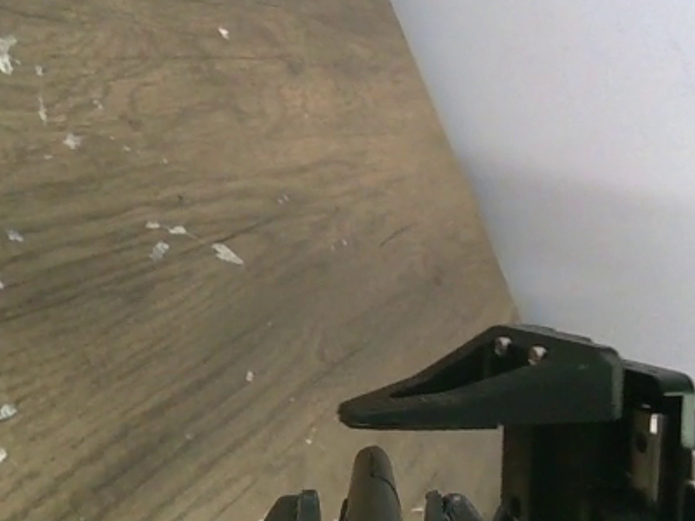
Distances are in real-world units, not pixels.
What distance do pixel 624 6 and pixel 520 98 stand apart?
134 millimetres

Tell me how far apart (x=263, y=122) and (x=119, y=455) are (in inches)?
9.97

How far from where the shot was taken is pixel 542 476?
0.702 feet

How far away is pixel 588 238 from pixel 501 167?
0.411 feet

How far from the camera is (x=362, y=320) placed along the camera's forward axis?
49.2 cm

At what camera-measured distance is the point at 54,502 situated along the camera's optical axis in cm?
26.8

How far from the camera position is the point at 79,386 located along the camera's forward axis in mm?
294

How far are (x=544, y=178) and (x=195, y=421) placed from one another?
0.537 m

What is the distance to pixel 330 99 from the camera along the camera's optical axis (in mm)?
559

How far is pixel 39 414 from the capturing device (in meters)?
0.276

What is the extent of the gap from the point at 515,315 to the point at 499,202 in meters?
0.131

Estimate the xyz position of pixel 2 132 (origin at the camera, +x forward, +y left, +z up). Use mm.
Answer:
(305, 152, 56)

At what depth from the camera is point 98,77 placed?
361 millimetres

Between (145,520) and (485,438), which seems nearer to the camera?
(145,520)

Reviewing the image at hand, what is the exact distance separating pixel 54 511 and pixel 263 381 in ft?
0.468

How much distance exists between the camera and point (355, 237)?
0.522 m

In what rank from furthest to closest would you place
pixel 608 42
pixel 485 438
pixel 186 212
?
pixel 608 42, pixel 485 438, pixel 186 212

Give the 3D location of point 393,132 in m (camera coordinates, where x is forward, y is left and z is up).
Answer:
(0.638, -0.043, 0.118)

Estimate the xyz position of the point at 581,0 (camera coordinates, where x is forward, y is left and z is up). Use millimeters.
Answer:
(692, -238, 264)

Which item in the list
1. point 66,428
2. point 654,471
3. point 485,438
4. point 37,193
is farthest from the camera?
point 485,438

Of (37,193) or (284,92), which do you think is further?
(284,92)

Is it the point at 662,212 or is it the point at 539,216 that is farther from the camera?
the point at 539,216

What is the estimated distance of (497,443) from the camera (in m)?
0.611
